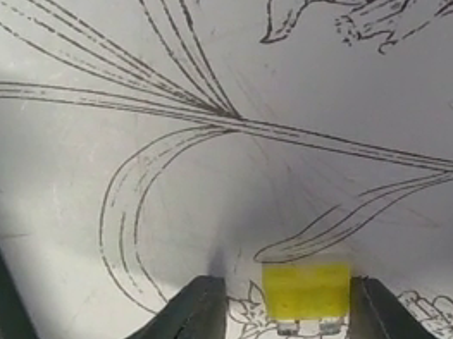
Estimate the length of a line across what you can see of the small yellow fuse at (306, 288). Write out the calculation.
True size ≈ 1.3 cm
Edges: (306, 264), (306, 320)
Size in pixels = 320 − 264 = 56 px
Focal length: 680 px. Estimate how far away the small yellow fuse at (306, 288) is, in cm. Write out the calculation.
Depth = focal length × true size ÷ size in pixels = 680 × 1.3 ÷ 56 = 15.8 cm
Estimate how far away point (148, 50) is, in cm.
12.6
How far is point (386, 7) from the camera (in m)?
0.122
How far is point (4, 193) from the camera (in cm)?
14.0
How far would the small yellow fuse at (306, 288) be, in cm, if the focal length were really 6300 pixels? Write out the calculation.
Depth = focal length × true size ÷ size in pixels = 6300 × 1.3 ÷ 56 = 146.2 cm
